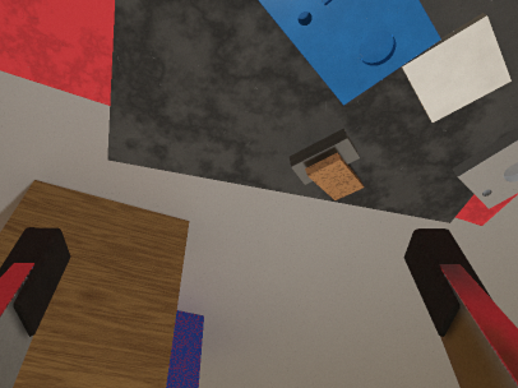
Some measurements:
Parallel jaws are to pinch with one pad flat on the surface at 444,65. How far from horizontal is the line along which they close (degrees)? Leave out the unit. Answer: 90
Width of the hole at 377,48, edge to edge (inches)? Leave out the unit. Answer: 1.5
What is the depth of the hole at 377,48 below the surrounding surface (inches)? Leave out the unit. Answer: 0.3
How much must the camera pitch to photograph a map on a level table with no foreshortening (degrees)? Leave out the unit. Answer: 43
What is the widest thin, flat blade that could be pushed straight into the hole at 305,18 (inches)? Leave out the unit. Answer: 0.6
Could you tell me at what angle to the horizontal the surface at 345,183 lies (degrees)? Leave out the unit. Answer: 22
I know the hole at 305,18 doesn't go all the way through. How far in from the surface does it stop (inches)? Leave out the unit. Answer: 0.8
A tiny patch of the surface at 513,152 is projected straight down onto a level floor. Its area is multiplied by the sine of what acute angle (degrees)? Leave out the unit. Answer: 89
